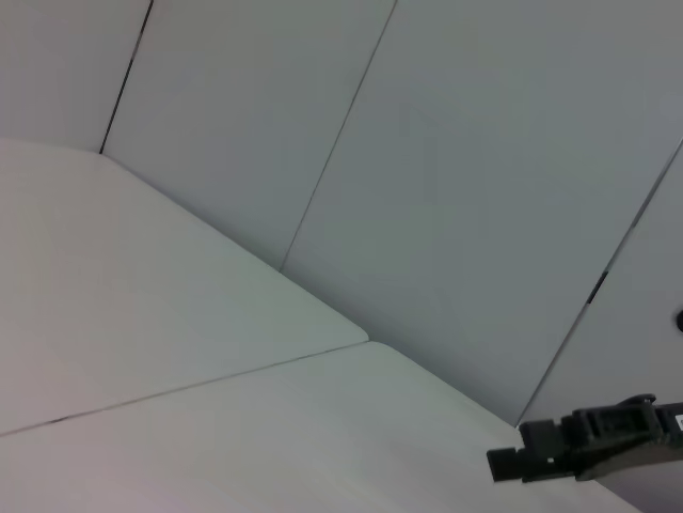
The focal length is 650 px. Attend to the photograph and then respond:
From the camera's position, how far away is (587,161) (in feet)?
2.491

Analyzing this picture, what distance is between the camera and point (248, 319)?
2.385ft

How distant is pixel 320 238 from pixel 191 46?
0.374 meters

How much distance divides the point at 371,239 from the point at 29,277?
44.2 cm

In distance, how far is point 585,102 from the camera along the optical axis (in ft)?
2.489

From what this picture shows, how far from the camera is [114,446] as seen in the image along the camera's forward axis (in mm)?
433

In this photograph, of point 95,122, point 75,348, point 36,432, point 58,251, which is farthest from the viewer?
point 95,122

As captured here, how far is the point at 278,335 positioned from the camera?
717 millimetres

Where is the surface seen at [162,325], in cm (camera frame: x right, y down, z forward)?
(-16.5, 6.1, 62.6)

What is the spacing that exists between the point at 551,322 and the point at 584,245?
9.9 centimetres

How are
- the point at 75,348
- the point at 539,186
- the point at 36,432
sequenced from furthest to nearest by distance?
the point at 539,186, the point at 75,348, the point at 36,432

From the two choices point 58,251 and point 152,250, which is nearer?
point 58,251

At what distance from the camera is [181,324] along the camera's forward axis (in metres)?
0.644

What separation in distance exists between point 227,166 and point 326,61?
22.0 cm

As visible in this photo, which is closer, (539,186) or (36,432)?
(36,432)

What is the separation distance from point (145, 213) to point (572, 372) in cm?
60.0

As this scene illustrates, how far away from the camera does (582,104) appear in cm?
76.0

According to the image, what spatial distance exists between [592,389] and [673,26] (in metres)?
0.415

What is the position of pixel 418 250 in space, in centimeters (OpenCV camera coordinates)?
(11.2, -1.4, 86.1)

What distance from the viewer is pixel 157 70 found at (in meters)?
1.052

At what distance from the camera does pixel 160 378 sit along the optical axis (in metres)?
0.534

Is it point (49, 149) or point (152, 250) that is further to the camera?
point (49, 149)

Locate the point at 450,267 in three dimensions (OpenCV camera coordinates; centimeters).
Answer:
(15.0, 0.8, 84.1)
